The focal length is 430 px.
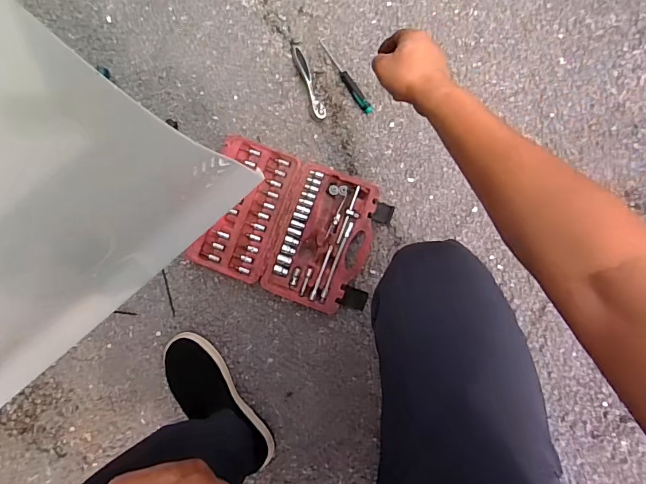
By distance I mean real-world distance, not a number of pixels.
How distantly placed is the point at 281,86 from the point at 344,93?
121mm

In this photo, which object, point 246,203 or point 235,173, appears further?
point 246,203

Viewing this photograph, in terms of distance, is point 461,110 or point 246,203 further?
point 246,203

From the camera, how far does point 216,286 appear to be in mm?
820

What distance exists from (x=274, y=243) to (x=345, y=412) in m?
0.342

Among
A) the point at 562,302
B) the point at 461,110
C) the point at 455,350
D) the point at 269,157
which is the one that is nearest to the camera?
the point at 562,302

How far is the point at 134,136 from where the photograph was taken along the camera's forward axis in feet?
0.547

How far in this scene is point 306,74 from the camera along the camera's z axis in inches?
31.47

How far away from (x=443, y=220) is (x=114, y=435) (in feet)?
2.463

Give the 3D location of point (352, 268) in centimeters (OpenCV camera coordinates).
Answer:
(5.2, 4.7, 79.1)

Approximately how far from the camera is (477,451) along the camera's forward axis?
1.717 ft

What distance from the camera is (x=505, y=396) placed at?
53.2cm

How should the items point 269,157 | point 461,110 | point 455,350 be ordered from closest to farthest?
point 461,110 < point 455,350 < point 269,157

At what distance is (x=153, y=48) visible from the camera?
82.0 cm

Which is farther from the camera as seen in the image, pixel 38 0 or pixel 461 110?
pixel 38 0

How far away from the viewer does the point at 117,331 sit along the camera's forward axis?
82.5 cm

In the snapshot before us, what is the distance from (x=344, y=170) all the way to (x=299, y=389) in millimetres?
421

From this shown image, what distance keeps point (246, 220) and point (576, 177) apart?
569 mm

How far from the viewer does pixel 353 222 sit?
78.3 cm

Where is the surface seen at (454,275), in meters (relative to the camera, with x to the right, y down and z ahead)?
(0.166, 0.042, 0.566)

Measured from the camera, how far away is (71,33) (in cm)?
81.2

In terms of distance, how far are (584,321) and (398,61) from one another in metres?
0.323

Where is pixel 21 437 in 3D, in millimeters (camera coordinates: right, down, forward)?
(-595, 384, 825)
